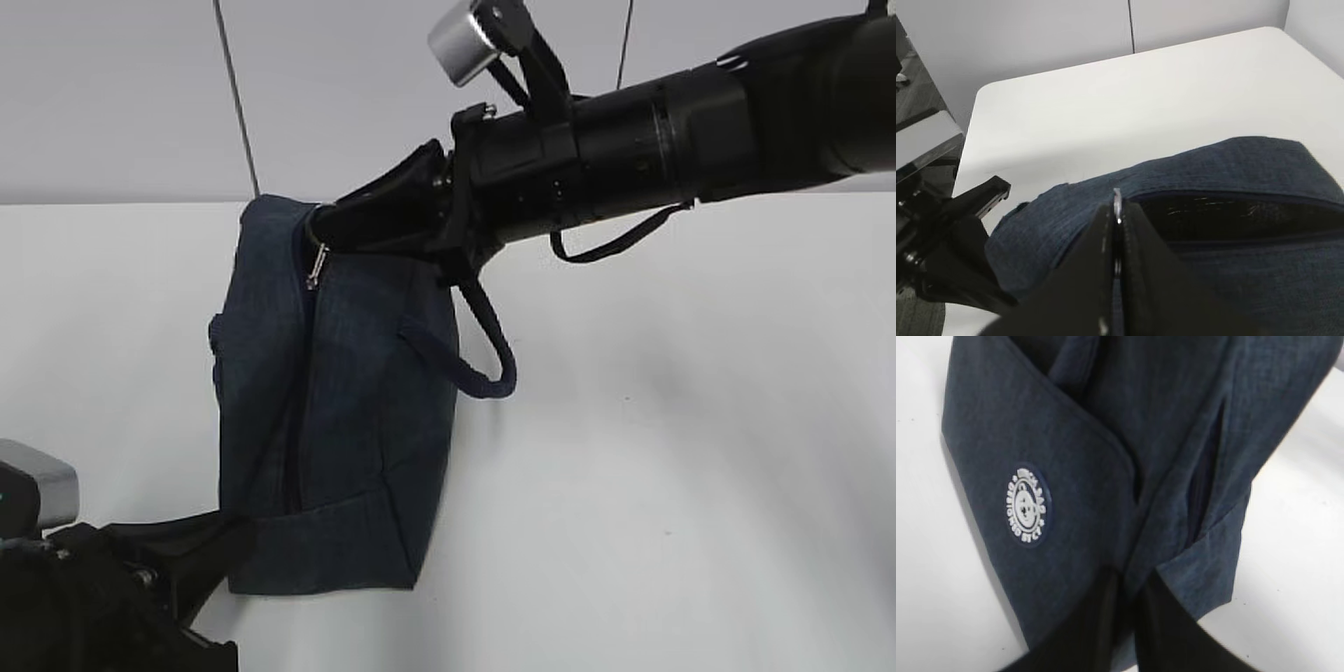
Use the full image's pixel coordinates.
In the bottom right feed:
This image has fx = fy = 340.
the spot at (927, 490) observed depth: 22.5cm
the spot at (1284, 624) observed depth: 22.4cm
the spot at (1267, 517) observed depth: 30.4cm
the spot at (1331, 551) observed depth: 29.2cm
the spot at (1236, 581) observed depth: 23.9cm
the spot at (957, 597) observed depth: 18.0cm
the spot at (924, 612) camera range: 17.0cm
the spot at (1236, 581)–the spot at (924, 612) distance: 18.9cm
